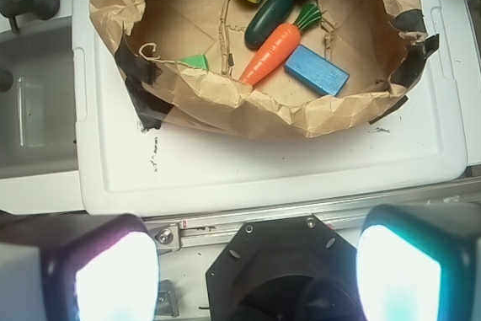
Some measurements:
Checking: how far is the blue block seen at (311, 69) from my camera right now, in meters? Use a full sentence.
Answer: In camera coordinates, the blue block seen at (311, 69) has a depth of 0.282m.
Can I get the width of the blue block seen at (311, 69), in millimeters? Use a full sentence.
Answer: The blue block seen at (311, 69) measures 32mm across.
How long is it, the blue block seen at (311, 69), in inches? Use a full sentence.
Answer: At its longest, the blue block seen at (311, 69) measures roughly 2.4in.
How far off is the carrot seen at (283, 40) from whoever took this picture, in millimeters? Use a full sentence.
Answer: The carrot seen at (283, 40) is at a depth of 281mm.
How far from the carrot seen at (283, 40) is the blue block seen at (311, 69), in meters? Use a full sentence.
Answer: The blue block seen at (311, 69) and the carrot seen at (283, 40) sit about 0.041m from each other.
